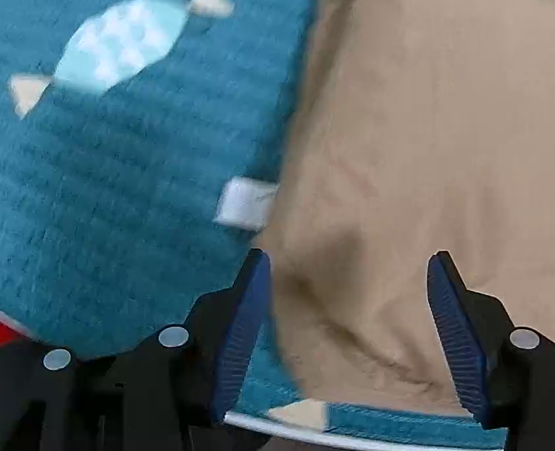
Judging from the image, how far is the tan garment at (514, 155) from the white label at (246, 203)? Answer: Measured point to point, the tan garment at (514, 155) and the white label at (246, 203) are 6.1 inches apart.
distance camera the white label at (246, 203) Answer: The white label at (246, 203) is at a depth of 9.1 inches.
the depth at the teal quilt at (84, 142)? Answer: In this image, the depth of the teal quilt at (84, 142) is roughly 9.3 inches.
distance from camera to the tan garment at (514, 155)? Answer: The camera sees the tan garment at (514, 155) at a depth of 7.7 inches.
Compute the depth of the spot at (513, 43) in camera coordinates. Answer: The spot at (513, 43) lies at roughly 7.8 inches from the camera.
Which object has the greater depth, the spot at (225, 262) or the spot at (123, 364)? Answer: Between the spot at (225, 262) and the spot at (123, 364), the greater distance from the camera belongs to the spot at (225, 262).
The spot at (327, 12) — depth? Answer: The z-distance from the camera to the spot at (327, 12) is 8.3 inches.
The spot at (26, 303): more than 4 inches from the lens or not? True or false? Answer: true
